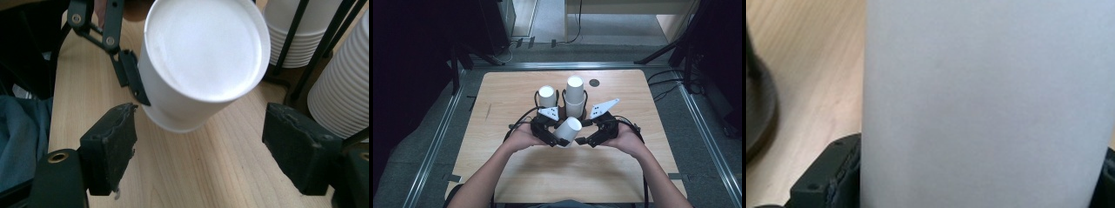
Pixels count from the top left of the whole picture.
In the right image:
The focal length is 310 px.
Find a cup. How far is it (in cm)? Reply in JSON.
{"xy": [986, 139], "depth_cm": 5.5}
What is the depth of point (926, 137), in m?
0.058
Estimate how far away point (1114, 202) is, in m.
0.072
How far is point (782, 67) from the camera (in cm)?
20.6
